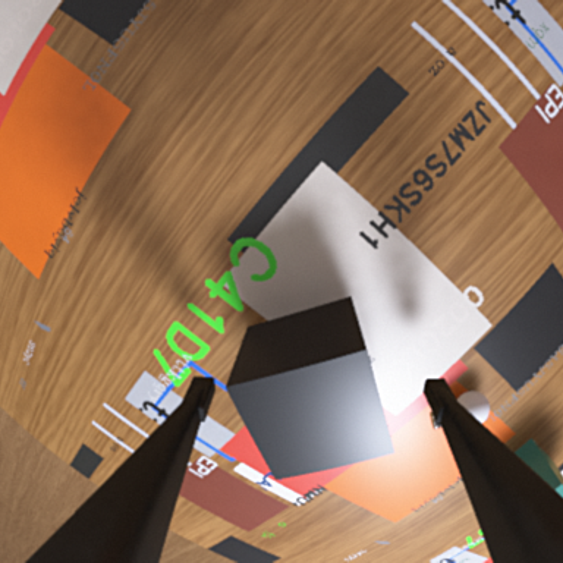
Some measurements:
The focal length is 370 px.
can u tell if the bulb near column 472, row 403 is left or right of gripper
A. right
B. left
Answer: A
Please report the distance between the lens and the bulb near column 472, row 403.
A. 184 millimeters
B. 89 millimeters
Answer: A
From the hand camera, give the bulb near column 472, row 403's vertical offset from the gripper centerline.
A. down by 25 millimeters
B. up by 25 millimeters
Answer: A
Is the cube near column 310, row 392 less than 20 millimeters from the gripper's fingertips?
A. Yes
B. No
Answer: B
